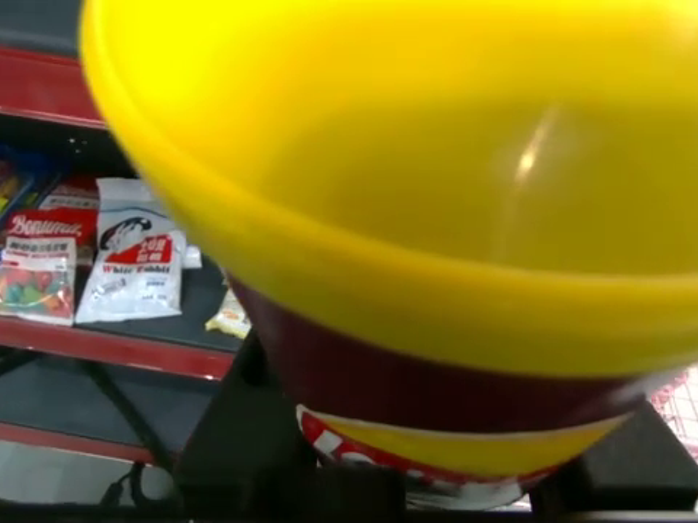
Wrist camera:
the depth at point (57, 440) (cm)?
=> Depth: 98.3 centimeters.
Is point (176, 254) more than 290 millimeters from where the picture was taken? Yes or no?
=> yes
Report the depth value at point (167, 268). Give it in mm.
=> Roughly 671 millimeters.
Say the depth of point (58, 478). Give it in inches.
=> It's 39.3 inches away.
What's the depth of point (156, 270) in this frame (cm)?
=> It's about 66.9 centimeters away.
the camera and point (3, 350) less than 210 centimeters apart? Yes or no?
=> yes
